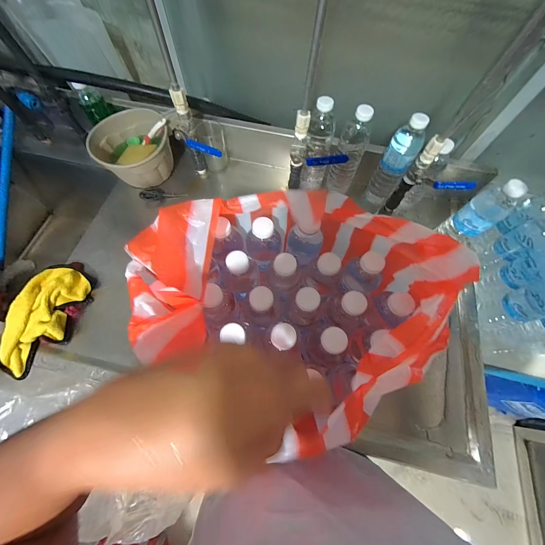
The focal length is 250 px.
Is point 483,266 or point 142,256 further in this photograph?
point 483,266

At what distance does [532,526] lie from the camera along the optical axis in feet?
3.31

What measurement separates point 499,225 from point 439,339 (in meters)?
0.44

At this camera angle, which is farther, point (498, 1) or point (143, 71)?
point (143, 71)

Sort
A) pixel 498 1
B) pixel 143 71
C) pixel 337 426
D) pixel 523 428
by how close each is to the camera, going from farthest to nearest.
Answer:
pixel 523 428 → pixel 143 71 → pixel 498 1 → pixel 337 426

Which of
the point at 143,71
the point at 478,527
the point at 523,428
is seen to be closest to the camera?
the point at 143,71

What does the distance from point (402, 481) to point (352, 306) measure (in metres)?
1.29

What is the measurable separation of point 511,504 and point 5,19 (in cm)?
235.1

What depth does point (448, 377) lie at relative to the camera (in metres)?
0.47

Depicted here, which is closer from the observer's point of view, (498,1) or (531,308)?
(531,308)

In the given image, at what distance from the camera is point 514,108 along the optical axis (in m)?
0.47

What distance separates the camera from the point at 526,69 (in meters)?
0.43

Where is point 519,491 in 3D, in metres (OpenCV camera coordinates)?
(1.060, 0.943, 1.056)

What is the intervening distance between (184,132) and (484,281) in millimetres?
739

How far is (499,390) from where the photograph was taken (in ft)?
3.58

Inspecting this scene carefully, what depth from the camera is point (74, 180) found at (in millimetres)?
968

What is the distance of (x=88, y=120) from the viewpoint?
609 mm

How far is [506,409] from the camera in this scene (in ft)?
3.57

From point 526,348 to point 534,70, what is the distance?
525 mm

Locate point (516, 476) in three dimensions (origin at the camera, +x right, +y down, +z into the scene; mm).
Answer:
(1073, 896, 1081)

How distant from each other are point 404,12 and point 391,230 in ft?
2.16

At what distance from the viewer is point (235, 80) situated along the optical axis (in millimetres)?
670

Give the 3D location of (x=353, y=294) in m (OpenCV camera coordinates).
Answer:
(0.106, 0.029, 0.323)
